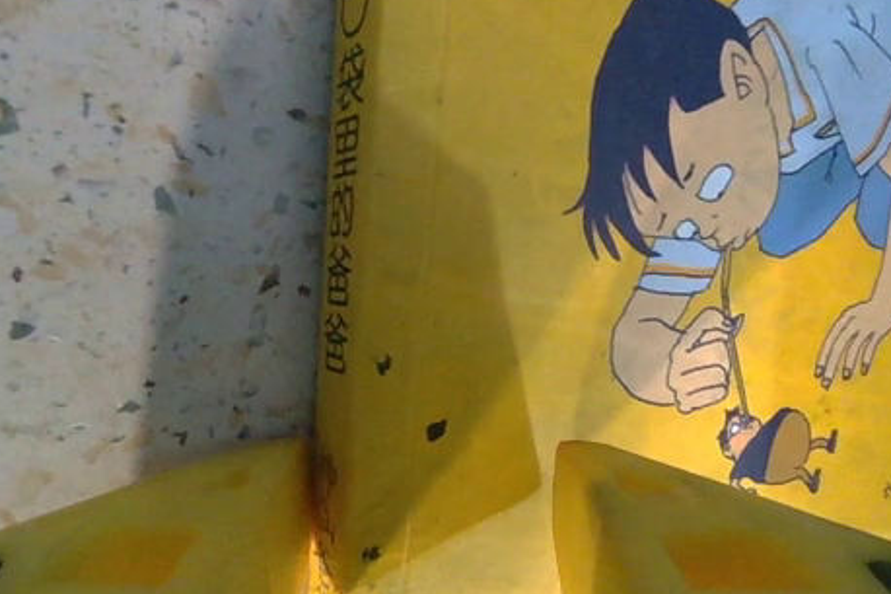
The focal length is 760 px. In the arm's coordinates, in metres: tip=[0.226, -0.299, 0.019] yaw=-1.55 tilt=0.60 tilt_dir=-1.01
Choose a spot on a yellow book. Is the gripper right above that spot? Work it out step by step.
Yellow book: at (699, 215)
Spot straight below the gripper: (430, 481)
Offset right in the picture ≈ 0.038 m
Offset up in the picture ≈ 0.030 m
Picture right, in the arm's axes = (cos(yaw), sin(yaw)) = (cos(-1.55), sin(-1.55)) = (0.021, -1.000)
Picture up, in the arm's axes = (-sin(yaw), cos(yaw)) = (1.000, 0.021)
Move = offset right × picture right + offset up × picture up = 0.038 × (0.021, -1.000) + 0.030 × (1.000, 0.021) = (0.031, -0.037) m
Target = tip + move = (0.226, -0.299) + (0.031, -0.037) = (0.257, -0.336) m
Distance to move = √(0.031² + (-0.037)²) = 0.048 m
Lined up (within 0.02 m)? 0.048 ≥ 0.02, so no
